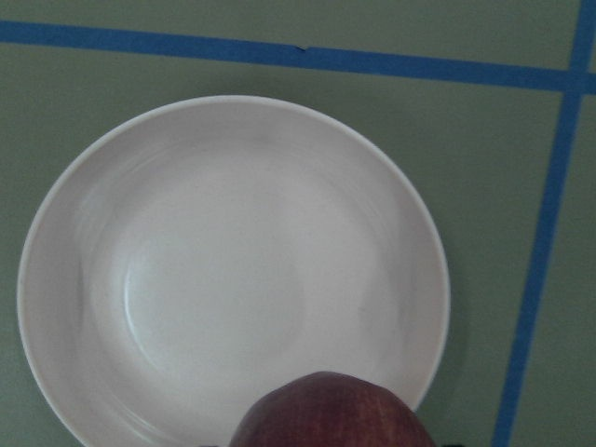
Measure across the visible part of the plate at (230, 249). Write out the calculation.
Actual span ≈ 19.2 cm
Edge pixels: (18, 311), (434, 227)
Span in the image = √((434 - 18)² + (311 - 227)²) = 424 px
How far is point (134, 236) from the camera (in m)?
0.214
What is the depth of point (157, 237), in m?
0.217
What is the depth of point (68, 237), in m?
0.198
